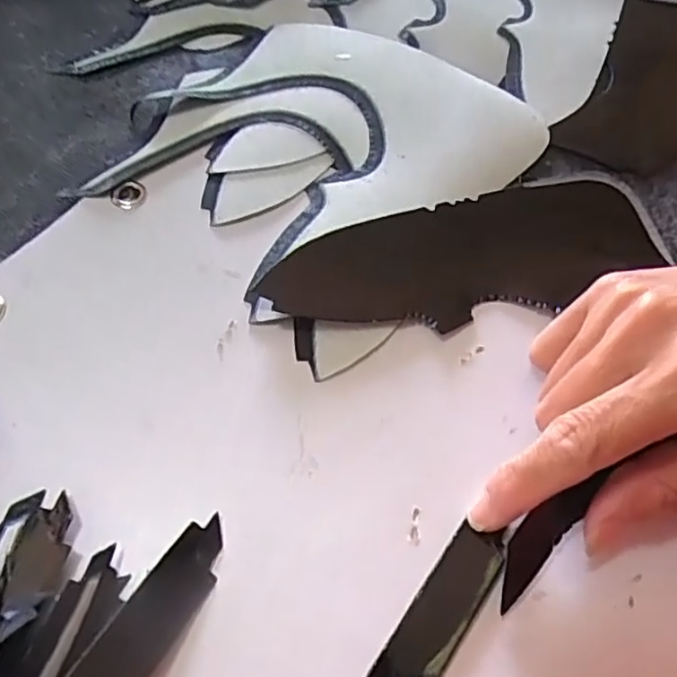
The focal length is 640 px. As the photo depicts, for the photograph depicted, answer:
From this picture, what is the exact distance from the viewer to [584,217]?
11.86 inches

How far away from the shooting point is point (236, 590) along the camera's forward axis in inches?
8.17

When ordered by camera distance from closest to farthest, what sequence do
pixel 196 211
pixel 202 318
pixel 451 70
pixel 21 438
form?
pixel 21 438, pixel 202 318, pixel 196 211, pixel 451 70

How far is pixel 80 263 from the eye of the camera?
0.911 feet

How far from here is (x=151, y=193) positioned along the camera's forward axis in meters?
0.29

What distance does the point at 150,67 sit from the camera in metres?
0.35

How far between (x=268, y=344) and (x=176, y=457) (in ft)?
0.18

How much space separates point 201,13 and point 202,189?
14.1 centimetres

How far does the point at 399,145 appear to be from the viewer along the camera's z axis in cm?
30.9

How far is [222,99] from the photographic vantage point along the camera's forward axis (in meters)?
0.33

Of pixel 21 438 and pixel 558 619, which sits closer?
pixel 558 619

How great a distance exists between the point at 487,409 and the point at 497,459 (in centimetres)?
2.0

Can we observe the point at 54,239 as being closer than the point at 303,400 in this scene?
No

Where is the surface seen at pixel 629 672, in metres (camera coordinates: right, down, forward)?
(0.091, 0.104, 0.200)

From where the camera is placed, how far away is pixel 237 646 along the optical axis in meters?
0.20

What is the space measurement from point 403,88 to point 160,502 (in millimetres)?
232

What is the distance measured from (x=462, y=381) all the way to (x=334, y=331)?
2.15 inches

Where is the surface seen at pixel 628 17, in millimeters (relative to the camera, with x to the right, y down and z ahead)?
(188, -209, 411)

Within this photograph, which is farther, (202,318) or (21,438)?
(202,318)

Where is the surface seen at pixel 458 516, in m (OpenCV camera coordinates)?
(0.042, 0.062, 0.222)

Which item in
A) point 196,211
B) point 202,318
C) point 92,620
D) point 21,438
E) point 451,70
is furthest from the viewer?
point 451,70

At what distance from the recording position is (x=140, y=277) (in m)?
0.28

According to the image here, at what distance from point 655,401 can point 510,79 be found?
0.763 feet
